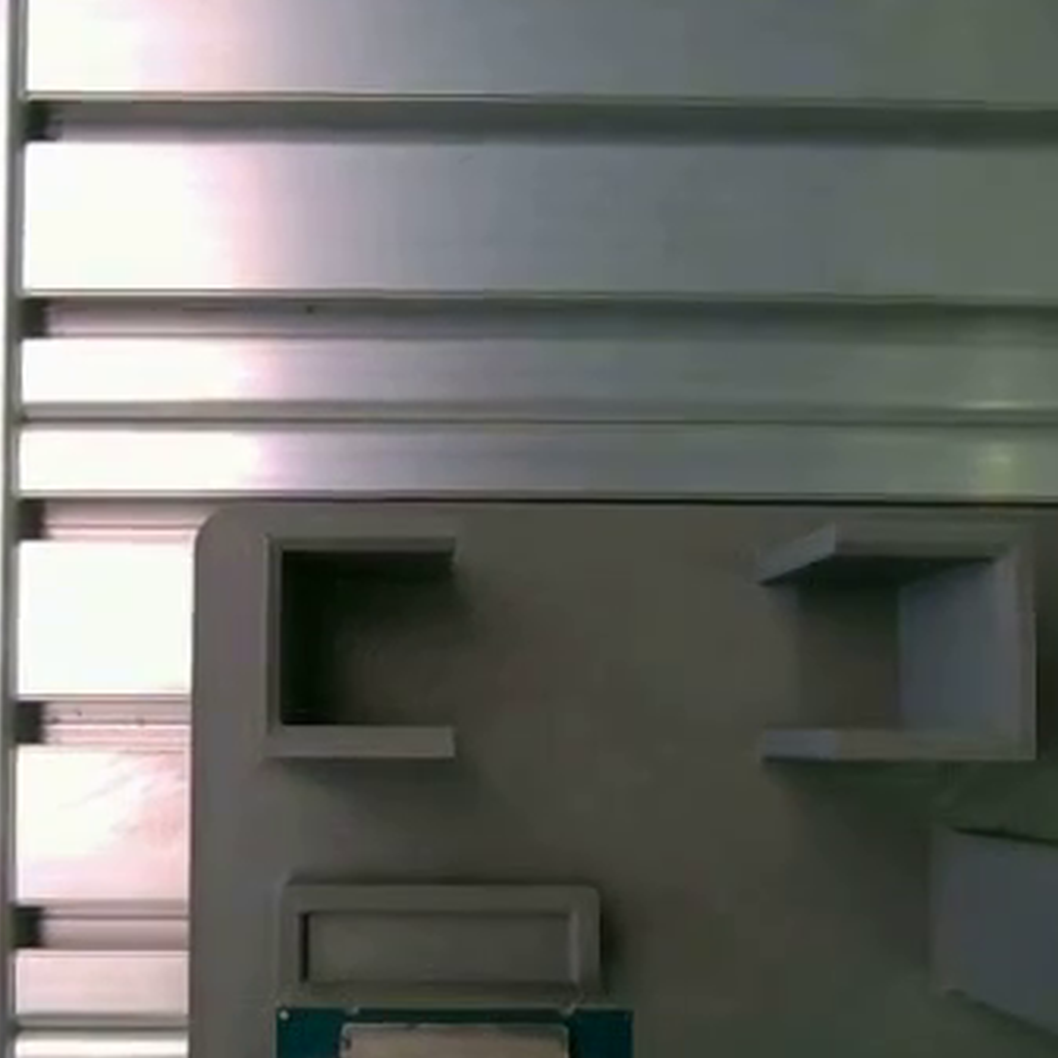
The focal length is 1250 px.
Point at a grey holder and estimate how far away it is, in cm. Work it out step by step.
Position in the image: (959, 582)
Edges: (896, 522), (896, 761)
Span in the image = 761 - 522 = 239 px
Real span ≈ 3.9 cm
Depth = focal length * real span / span in the image = 1250 * 3.9 / 239 = 20.4 cm
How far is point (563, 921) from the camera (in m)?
0.225
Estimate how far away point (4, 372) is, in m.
0.244
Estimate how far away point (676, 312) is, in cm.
24.7
